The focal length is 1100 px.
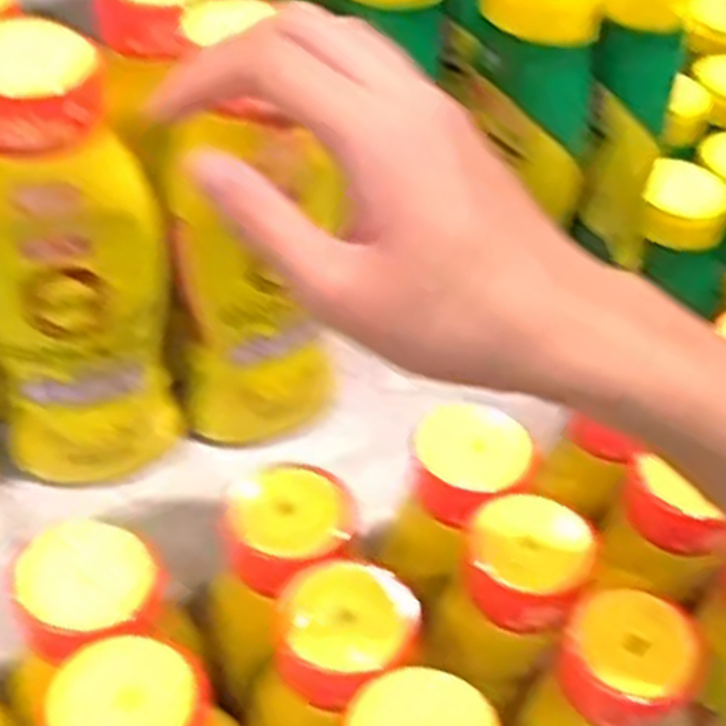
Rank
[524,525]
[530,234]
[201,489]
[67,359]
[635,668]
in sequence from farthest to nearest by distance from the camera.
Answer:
[201,489]
[67,359]
[524,525]
[635,668]
[530,234]

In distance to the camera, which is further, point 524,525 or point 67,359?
point 67,359

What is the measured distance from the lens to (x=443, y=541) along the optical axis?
504 millimetres

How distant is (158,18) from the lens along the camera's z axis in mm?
465

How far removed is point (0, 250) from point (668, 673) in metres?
0.322

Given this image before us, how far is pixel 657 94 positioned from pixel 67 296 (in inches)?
12.12

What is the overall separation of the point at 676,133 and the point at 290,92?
45.0cm

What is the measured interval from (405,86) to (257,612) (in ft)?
0.812

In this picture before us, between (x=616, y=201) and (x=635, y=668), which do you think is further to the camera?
(x=616, y=201)

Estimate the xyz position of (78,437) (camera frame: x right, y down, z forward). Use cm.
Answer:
(-13.3, 3.5, 53.4)

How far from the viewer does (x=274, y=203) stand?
1.081ft

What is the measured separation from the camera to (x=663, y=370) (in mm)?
329

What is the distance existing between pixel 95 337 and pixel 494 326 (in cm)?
23.7

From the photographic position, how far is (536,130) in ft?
1.765

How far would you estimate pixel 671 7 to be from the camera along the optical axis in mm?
508

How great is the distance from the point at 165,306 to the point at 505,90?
0.191m

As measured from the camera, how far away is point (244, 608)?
19.12 inches

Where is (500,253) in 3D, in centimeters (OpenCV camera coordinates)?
(4.0, -3.2, 31.8)

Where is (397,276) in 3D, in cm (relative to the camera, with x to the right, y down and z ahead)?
(1.0, -2.5, 31.6)

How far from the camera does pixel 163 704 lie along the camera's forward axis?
39.8 cm

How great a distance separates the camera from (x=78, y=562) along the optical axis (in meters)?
0.440

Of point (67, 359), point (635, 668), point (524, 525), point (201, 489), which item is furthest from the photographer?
point (201, 489)

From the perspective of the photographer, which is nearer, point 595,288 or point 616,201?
point 595,288
